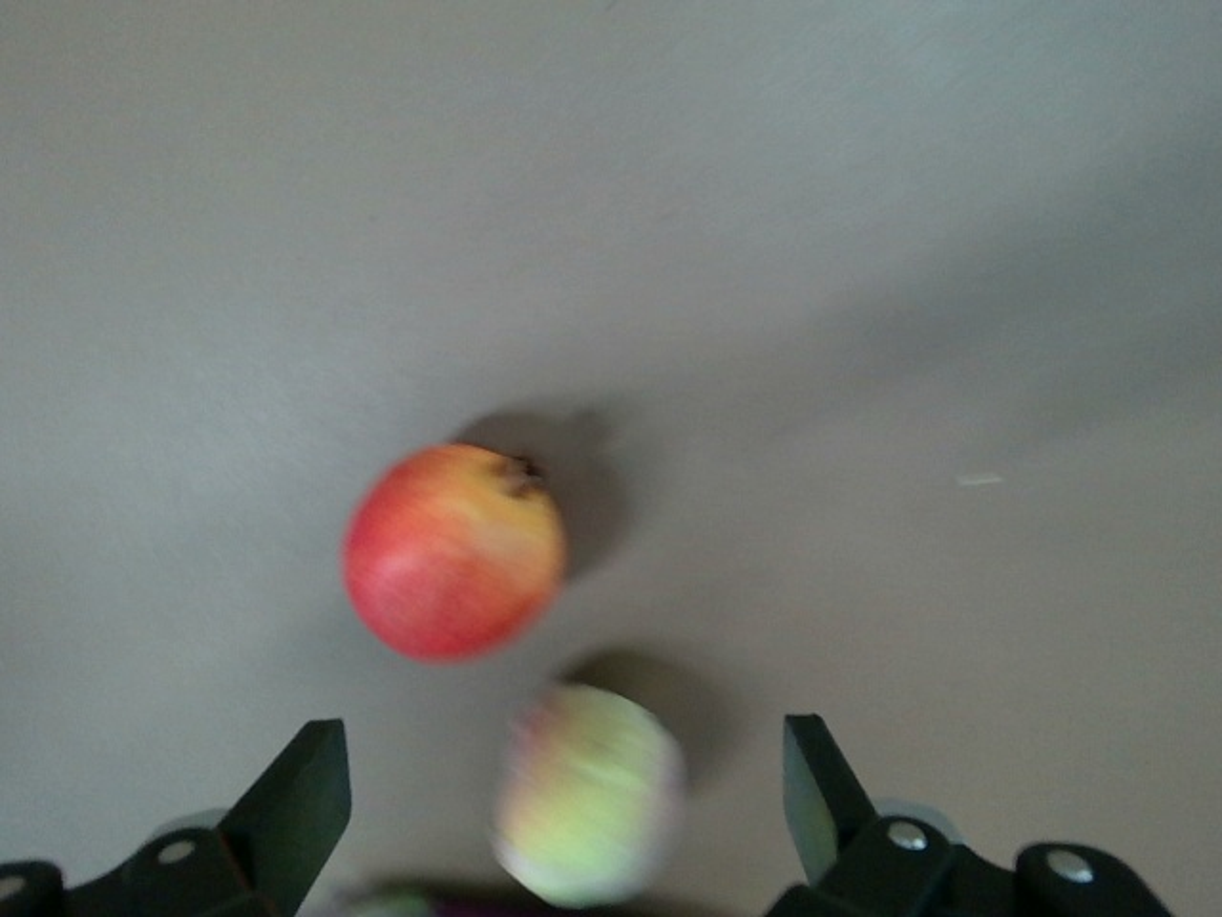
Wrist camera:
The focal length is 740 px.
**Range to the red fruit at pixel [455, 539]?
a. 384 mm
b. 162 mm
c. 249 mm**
c. 249 mm

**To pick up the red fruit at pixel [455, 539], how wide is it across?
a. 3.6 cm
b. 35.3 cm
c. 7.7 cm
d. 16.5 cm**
c. 7.7 cm

